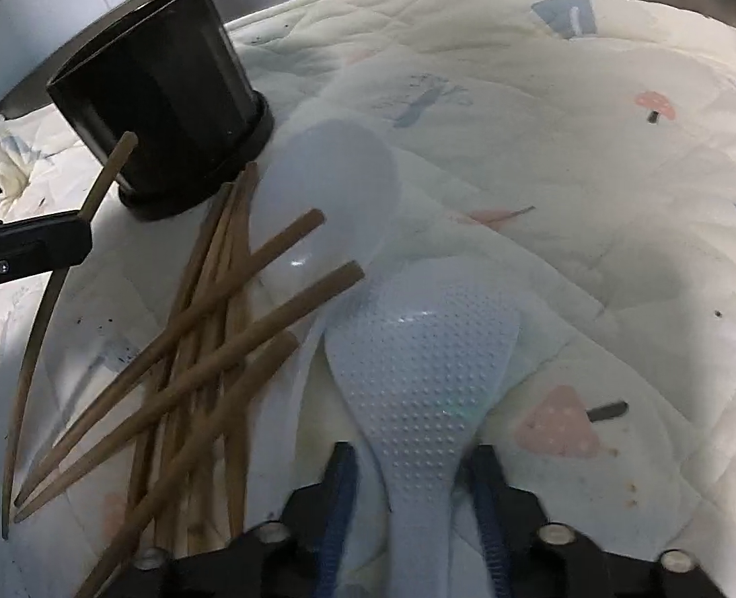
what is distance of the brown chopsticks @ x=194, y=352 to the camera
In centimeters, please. 16.3 cm, roughly.
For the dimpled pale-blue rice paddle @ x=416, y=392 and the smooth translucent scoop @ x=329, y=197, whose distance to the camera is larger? The farther one is the smooth translucent scoop.
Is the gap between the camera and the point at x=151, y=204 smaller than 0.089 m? No.
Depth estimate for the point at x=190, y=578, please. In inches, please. The camera is 2.4 in from the point at x=190, y=578.
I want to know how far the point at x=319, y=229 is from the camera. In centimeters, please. 17.0 cm.
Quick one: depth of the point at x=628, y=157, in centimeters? Roughly 16.7 cm.
